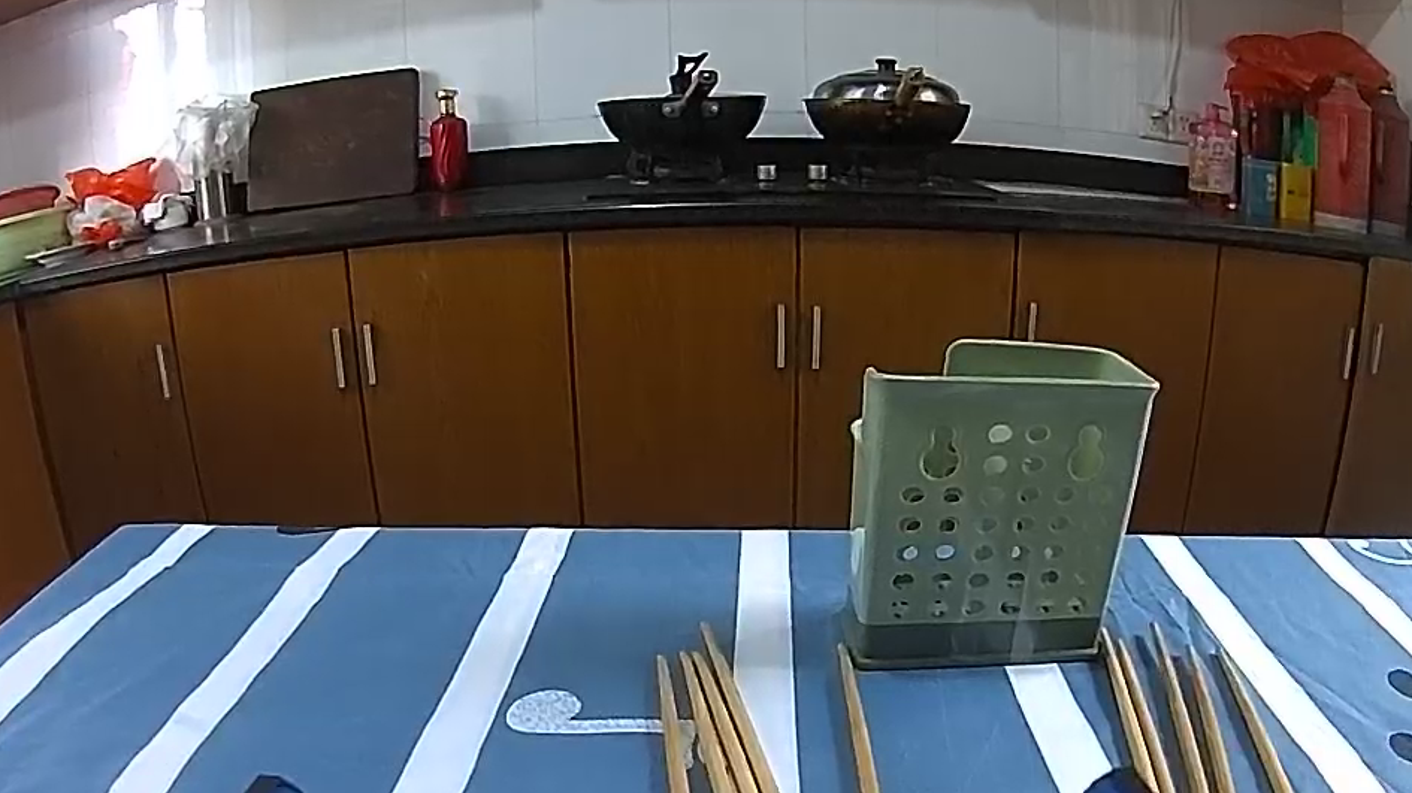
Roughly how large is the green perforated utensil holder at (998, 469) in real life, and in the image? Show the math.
Physical size ≈ 15.7 cm
Edge pixels: (995, 662), (1009, 341)
Size in pixels = √((1009 − 995)² + (662 − 341)²) = 321 px
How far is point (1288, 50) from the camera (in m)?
1.65
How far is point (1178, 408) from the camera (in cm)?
157.5
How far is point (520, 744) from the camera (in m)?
0.38
